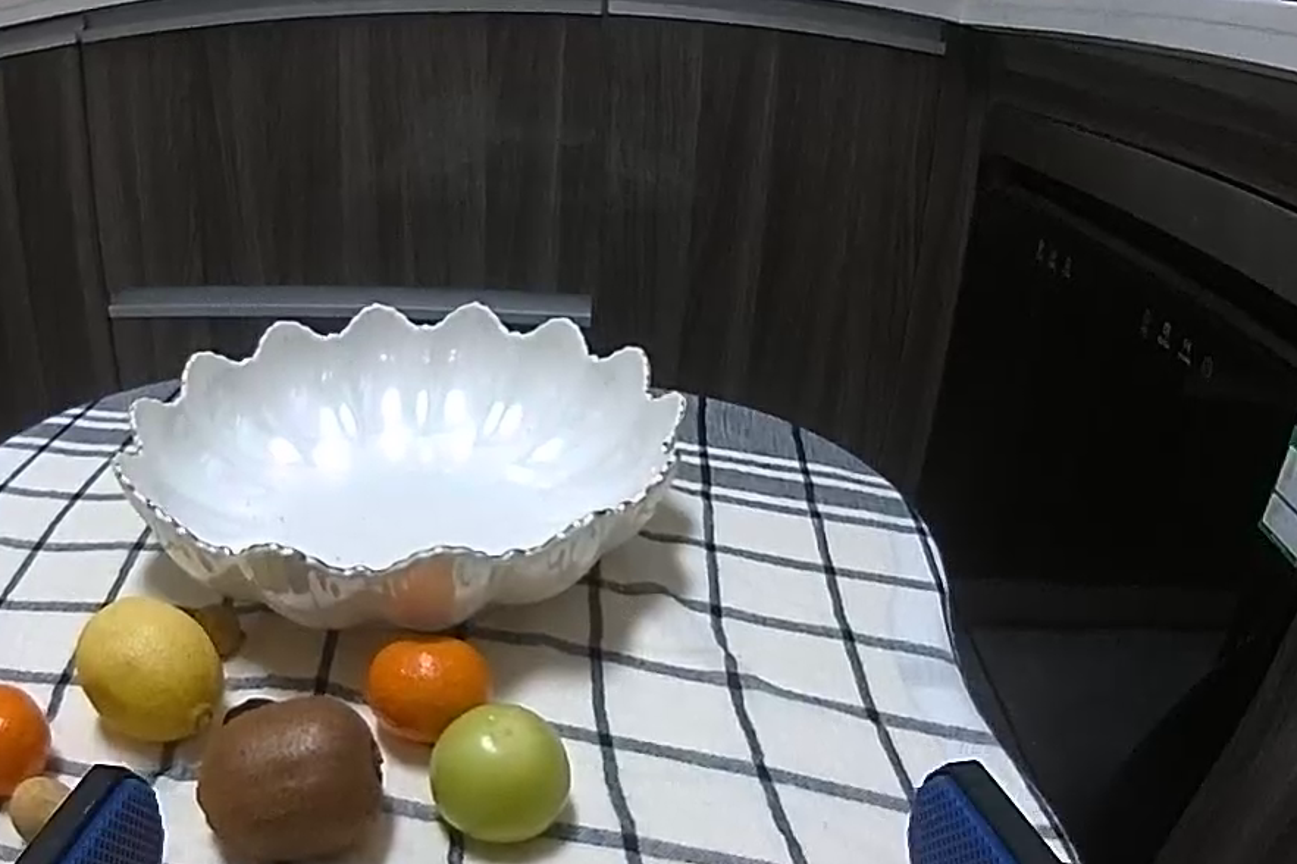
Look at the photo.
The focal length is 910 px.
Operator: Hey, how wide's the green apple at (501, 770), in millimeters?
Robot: about 46mm
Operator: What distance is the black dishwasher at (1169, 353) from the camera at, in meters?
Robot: about 0.498m
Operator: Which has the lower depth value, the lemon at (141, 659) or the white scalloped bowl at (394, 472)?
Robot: the lemon
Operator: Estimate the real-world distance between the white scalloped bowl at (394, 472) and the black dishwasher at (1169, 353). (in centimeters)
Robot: about 52.1cm
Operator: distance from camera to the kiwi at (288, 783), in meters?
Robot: about 0.267m
